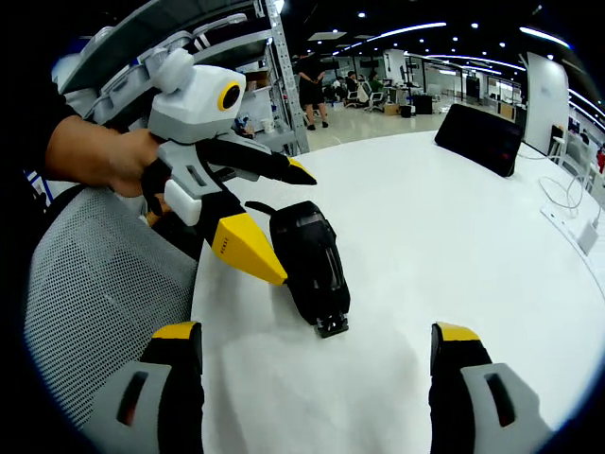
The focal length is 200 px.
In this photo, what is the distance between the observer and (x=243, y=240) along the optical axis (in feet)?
0.348

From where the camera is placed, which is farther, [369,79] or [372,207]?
[369,79]

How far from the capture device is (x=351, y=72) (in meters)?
4.156

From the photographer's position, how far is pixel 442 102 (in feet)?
11.768

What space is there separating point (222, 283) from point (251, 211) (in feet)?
0.480

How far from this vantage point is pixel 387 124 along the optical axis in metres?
3.259

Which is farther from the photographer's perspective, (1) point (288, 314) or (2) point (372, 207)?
(2) point (372, 207)

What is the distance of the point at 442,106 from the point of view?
3.627m

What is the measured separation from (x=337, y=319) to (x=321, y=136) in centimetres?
355.1

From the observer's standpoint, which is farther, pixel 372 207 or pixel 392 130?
pixel 392 130

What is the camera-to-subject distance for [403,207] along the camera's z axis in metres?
0.260

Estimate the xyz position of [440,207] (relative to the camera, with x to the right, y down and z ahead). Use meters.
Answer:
(0.188, -0.035, 0.244)

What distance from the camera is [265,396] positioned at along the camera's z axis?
0.393ft

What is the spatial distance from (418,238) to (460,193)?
14.5 cm

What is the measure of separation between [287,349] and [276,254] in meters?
0.085

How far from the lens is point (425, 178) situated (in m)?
0.306

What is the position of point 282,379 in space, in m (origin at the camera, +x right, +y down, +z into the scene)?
(-0.023, 0.121, 0.131)
